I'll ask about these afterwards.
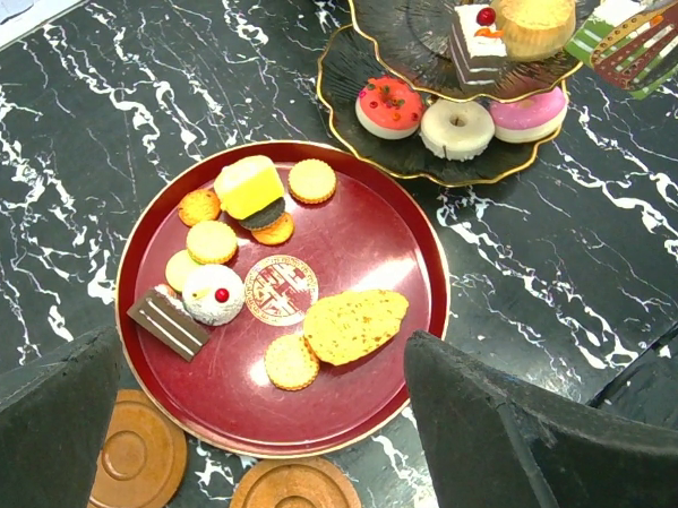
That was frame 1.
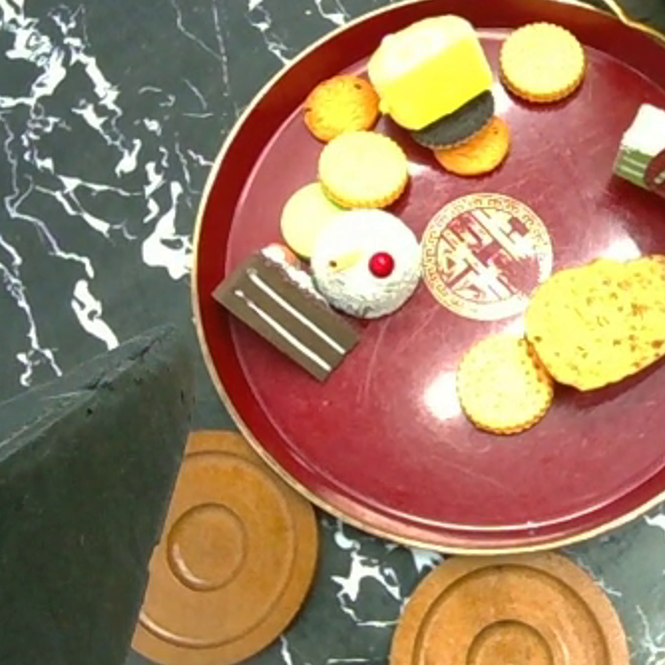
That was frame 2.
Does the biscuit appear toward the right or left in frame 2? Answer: Right
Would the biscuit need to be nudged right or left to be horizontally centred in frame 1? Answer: Right
